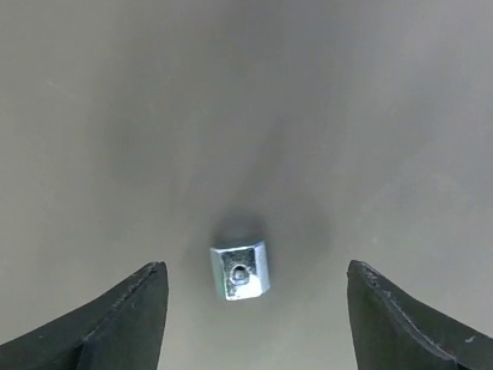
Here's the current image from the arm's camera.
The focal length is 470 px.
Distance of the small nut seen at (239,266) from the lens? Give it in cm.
About 16.6 cm from the camera.
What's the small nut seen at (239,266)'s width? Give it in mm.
I'd put it at 20 mm.
